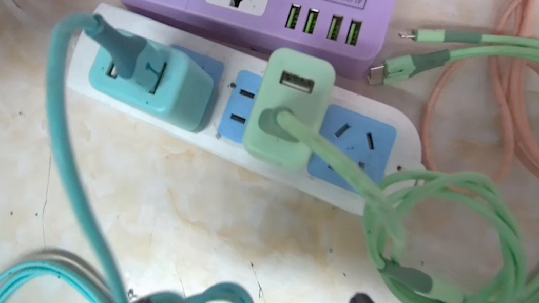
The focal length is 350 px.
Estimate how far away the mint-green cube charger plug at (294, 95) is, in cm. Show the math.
Actual span ≈ 4.0 cm
Edge pixels: (271, 162), (308, 55)
Span in pixels = √((308 − 271)² + (162 − 55)²) = 113 px
Depth = focal length × actual span / span in pixels = 350 × 4.0 / 113 = 12.4 cm
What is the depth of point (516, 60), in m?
0.182
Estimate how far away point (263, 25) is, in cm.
17.8
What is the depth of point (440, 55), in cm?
17.8
